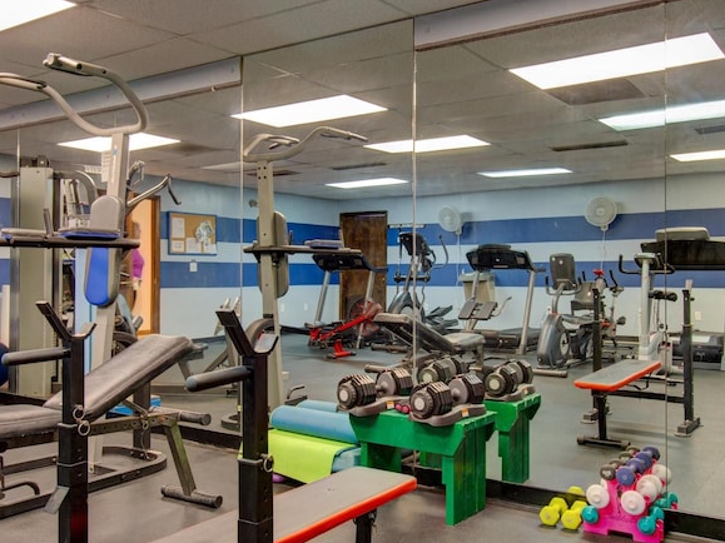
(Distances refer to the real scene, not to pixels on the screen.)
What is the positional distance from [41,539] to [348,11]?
300cm

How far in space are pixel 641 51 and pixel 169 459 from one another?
3669 millimetres

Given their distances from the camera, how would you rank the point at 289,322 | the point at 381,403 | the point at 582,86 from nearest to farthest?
the point at 381,403 < the point at 582,86 < the point at 289,322

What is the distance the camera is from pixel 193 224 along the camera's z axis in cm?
740

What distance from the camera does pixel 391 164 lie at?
481 centimetres

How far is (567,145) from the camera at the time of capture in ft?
14.8

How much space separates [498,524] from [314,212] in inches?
115

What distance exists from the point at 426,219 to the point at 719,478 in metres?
2.25

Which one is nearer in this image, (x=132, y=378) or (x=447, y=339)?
(x=132, y=378)

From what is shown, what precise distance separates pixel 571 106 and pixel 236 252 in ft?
10.2

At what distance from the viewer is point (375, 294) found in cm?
541

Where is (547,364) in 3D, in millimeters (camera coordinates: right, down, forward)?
(1487, 749, 5322)

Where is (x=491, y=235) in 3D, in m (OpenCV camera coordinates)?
(0.92, -0.25, 4.73)

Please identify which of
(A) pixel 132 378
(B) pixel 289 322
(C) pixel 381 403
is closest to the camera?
(A) pixel 132 378

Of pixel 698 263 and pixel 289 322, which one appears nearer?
pixel 698 263

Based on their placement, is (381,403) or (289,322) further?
(289,322)

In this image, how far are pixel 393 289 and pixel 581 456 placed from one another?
5.99 feet

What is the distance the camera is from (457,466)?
3140 mm

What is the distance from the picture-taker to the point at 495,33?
3.57 metres

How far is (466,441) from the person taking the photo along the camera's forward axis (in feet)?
10.5

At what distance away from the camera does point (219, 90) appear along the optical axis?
189 inches

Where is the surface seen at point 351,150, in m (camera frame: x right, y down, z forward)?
(-0.09, -0.92, 5.12)

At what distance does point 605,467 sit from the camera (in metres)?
3.00
